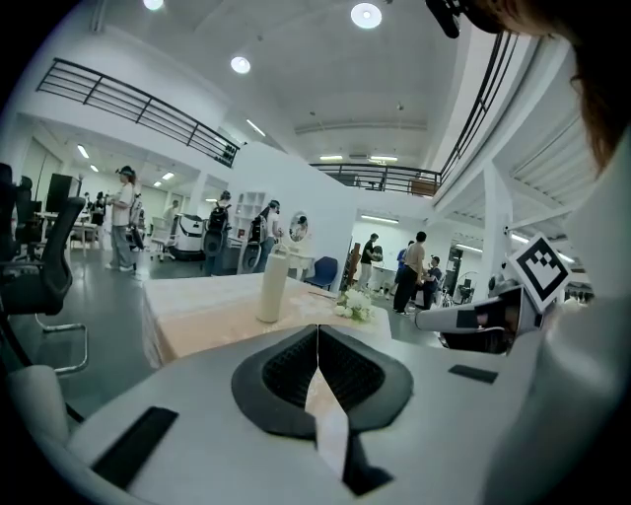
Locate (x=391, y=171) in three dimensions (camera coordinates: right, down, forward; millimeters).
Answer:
(2285, -2446, 3881)

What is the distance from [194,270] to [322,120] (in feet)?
21.966

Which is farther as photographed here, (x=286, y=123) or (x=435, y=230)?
(x=286, y=123)

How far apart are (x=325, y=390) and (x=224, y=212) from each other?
2771 millimetres

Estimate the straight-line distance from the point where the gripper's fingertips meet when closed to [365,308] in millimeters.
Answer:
452

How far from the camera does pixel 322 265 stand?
2589mm

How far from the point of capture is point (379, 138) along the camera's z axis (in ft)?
16.681

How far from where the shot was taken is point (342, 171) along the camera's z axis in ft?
14.360

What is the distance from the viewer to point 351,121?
4.613 meters

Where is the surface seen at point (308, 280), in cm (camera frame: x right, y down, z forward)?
(-12.5, 45.1, 232.5)

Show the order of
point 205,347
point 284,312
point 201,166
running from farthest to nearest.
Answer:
point 201,166 > point 284,312 > point 205,347

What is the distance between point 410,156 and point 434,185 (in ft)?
12.137

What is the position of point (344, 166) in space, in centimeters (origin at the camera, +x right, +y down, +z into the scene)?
(92.8, -280.0, 440.5)

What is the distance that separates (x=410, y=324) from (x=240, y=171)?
5483mm

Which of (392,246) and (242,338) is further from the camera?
(392,246)

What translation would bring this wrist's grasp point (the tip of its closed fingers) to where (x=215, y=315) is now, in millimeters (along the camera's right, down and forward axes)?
(-261, 105, 207)

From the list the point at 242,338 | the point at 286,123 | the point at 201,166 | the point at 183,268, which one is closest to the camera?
the point at 242,338

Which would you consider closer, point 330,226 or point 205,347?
point 205,347

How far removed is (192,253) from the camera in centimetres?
287.9

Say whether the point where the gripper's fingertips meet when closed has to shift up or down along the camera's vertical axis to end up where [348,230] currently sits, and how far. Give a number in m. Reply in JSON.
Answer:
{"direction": "up", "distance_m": 0.444}

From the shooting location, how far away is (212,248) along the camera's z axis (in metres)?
2.263

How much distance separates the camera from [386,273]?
4.347 meters

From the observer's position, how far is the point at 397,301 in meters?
2.744

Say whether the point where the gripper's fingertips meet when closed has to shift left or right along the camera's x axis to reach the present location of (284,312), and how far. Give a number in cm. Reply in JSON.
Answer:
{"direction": "left", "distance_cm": 10.7}

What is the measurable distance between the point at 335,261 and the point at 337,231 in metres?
0.562

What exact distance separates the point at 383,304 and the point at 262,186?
13.086ft

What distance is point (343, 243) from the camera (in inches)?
102.68
